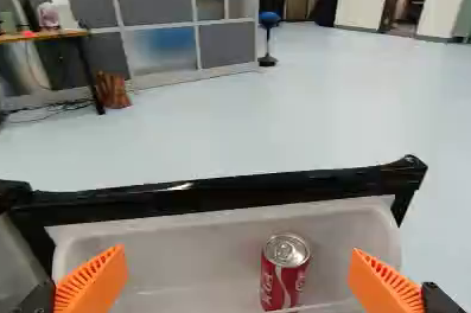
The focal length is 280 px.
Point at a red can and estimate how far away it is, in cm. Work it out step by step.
Location: (285, 257)
Opposite edges: (283, 308), (287, 233)
Size in the image = sqrt((287 - 283)**2 + (308 - 233)**2) = 75 px
Actual size ~ 9.5 cm
Depth = focal length * actual size / size in the image = 280 * 9.5 / 75 = 35.5 cm
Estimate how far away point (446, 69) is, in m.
3.904
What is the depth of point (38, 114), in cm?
276.3
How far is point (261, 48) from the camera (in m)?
4.487
